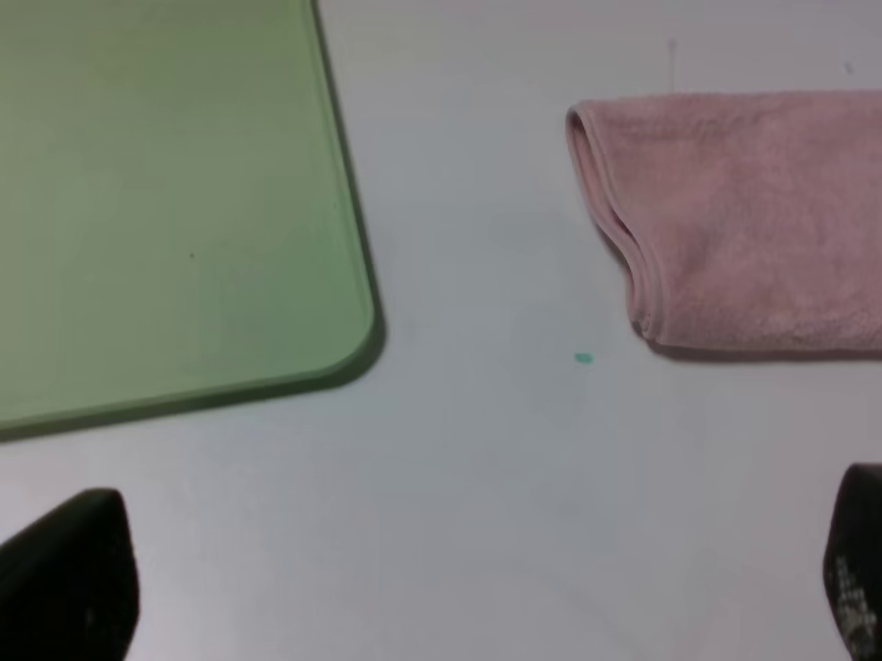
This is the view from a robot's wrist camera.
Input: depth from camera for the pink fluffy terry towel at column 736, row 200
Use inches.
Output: Depth: 17.4 inches.
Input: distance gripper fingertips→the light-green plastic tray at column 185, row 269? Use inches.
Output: 13.3 inches.
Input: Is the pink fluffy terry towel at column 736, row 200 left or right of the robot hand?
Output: Right, as far as I can tell.
